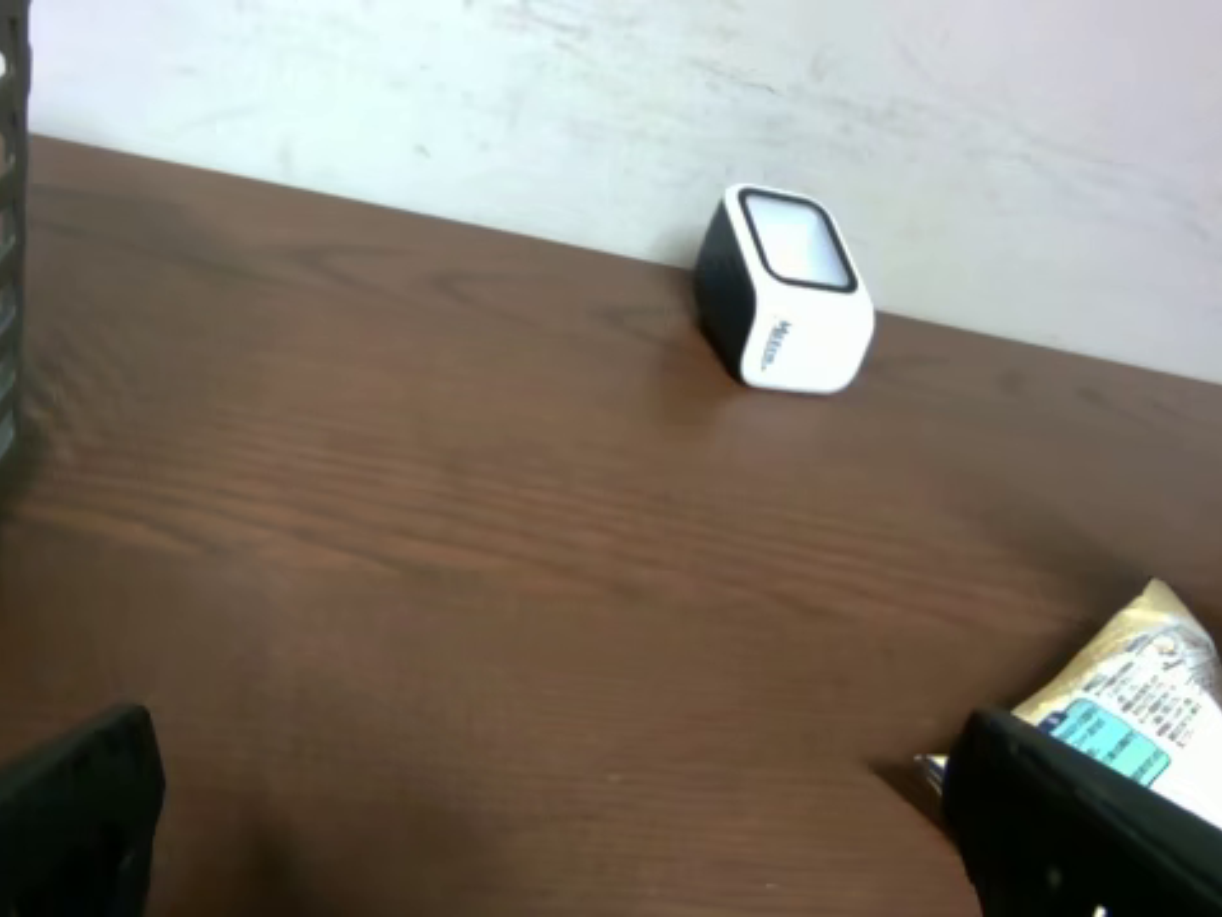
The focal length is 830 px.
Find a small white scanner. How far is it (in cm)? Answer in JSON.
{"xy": [782, 301], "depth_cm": 48.3}
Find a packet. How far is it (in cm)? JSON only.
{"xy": [1139, 704], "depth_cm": 30.9}
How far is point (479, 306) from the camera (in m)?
0.500
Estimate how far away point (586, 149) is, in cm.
56.5
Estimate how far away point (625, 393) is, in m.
0.466
